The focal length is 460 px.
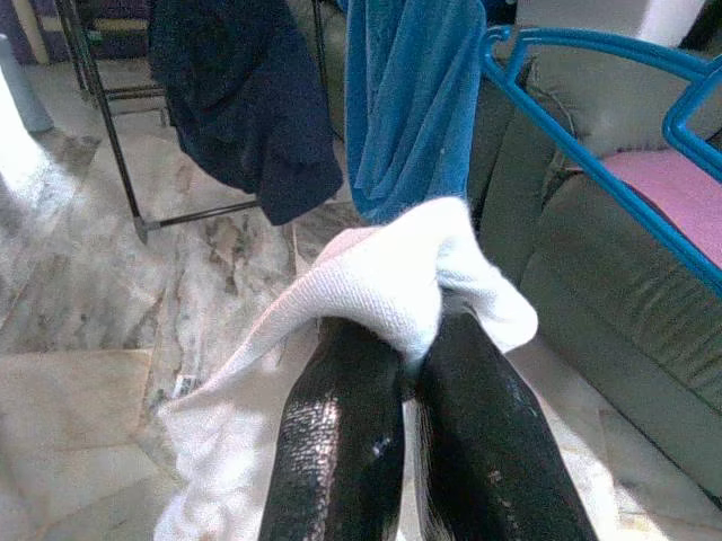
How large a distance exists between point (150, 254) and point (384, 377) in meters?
1.138

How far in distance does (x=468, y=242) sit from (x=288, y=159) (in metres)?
0.522

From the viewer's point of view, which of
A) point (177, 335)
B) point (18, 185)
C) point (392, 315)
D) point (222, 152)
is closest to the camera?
point (392, 315)

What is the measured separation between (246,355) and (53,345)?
0.991 metres

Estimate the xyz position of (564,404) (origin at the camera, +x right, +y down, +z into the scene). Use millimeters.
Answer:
(414, 278, 943)

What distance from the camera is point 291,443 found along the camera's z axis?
0.193ft

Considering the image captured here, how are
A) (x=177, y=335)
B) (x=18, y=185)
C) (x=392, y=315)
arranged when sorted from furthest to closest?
(x=18, y=185)
(x=177, y=335)
(x=392, y=315)

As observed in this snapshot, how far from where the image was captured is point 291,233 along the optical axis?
3.944 ft

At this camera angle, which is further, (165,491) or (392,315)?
(165,491)

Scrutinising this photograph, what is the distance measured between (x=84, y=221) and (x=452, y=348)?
1.286m

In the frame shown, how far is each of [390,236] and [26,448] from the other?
3.072 ft

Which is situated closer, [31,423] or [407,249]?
[407,249]

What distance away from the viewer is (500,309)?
0.325 ft

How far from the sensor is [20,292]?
0.957 m

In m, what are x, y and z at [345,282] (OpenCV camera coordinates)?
(-0.003, 0.002, 0.068)

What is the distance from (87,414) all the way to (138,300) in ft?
0.849

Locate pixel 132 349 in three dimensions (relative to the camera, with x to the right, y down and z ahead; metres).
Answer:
(-0.456, 0.158, 0.898)

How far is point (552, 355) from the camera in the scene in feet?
3.355

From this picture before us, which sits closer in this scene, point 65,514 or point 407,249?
point 407,249

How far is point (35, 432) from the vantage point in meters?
0.774

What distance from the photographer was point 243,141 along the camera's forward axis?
625 millimetres

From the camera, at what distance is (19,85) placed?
129.6 centimetres

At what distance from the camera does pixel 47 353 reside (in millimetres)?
871
